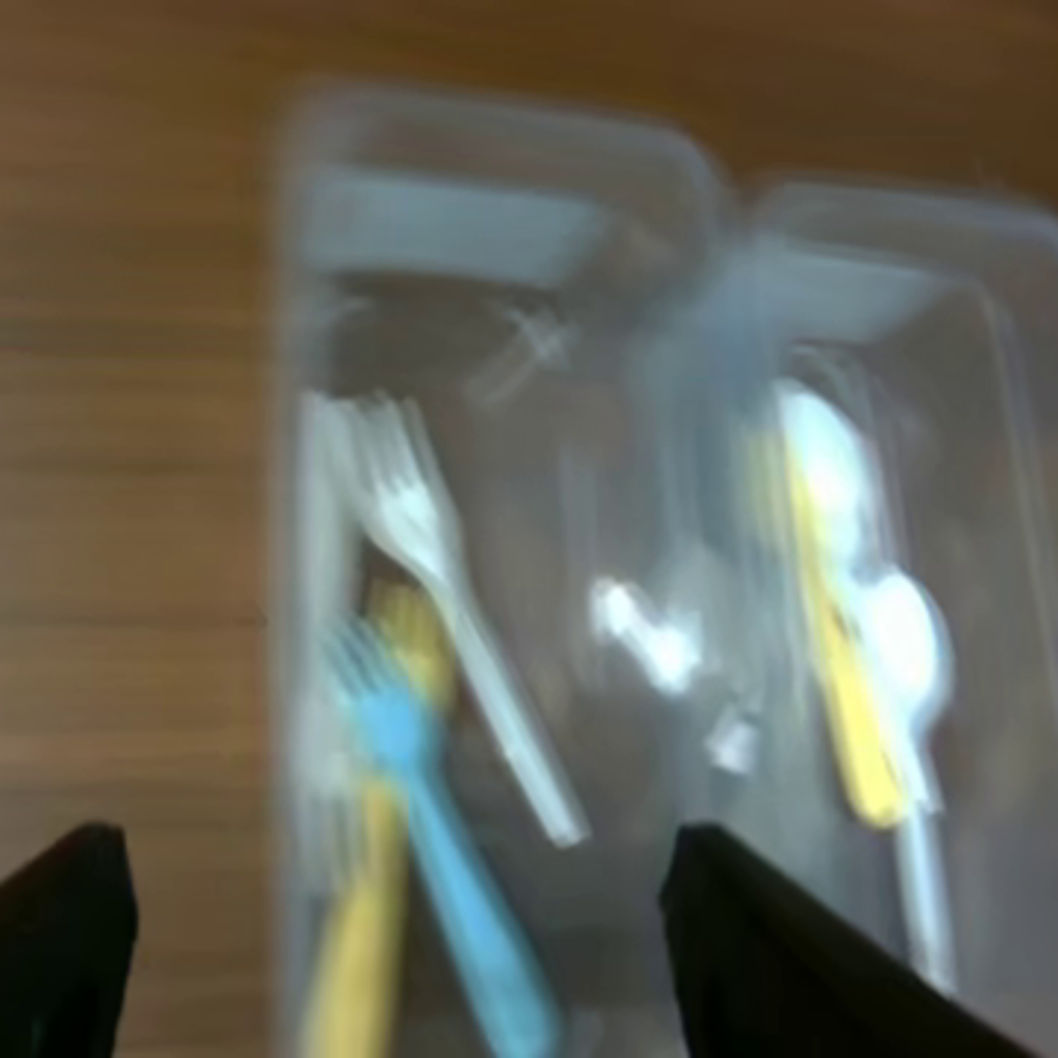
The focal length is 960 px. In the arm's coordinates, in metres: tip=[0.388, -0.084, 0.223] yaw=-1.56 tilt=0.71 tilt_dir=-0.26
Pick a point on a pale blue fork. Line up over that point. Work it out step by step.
Pale blue fork: at (398, 733)
Where the gripper would land: (247, 782)
Error right in the picture ≈ 0.051 m
Error up in the picture ≈ 0.016 m
Picture right, in the arm's axes = (cos(yaw), sin(yaw)) = (cos(-1.56), sin(-1.56)) = (0.011, -1.000)
Picture up, in the arm's axes = (-sin(yaw), cos(yaw)) = (1.000, 0.011)
Move = error right × picture right + error up × picture up = 0.051 × (0.011, -1.000) + 0.016 × (1.000, 0.011) = (0.017, -0.051) m
New position = tip + move = (0.388, -0.084) + (0.017, -0.051) = (0.405, -0.135) m
Distance to move = √(0.017² + (-0.051)²) = 0.054 m
Lined up already (within 0.02 m)? 0.054 ≥ 0.02, so no
